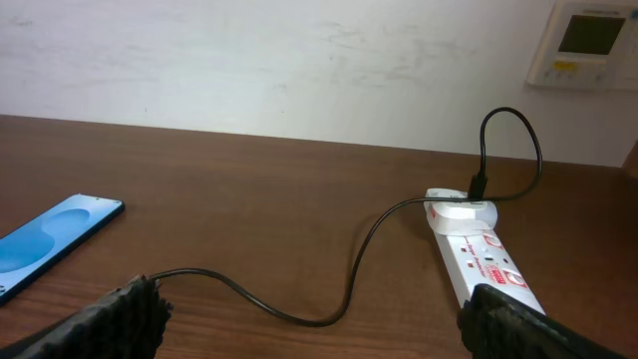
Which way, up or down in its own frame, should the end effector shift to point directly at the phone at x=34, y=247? Down.
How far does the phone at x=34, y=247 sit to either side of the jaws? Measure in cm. Left by 28.2 cm.
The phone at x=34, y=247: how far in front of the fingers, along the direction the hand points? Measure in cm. 18.8 cm.
